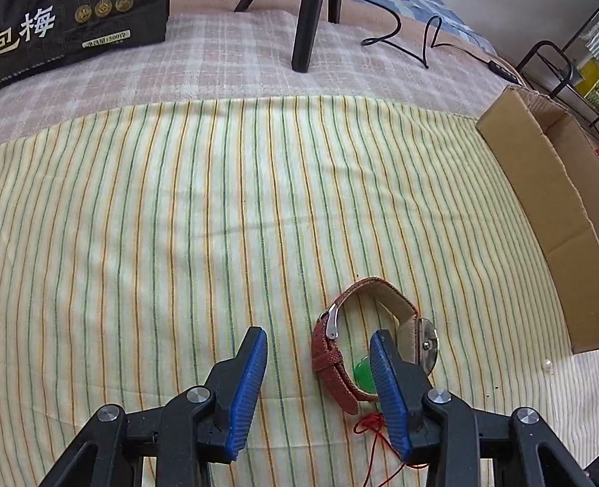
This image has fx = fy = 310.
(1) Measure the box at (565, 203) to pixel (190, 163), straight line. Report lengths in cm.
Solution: Around 27.7 cm, point to point.
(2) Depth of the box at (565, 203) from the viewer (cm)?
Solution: About 17.8 cm.
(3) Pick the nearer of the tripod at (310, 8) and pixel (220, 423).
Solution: That would be pixel (220, 423).
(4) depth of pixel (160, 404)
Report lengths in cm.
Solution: I'd estimate 11.3 cm.
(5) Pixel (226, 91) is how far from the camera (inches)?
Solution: Maybe 7.9 in.
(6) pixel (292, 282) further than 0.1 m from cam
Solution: Yes
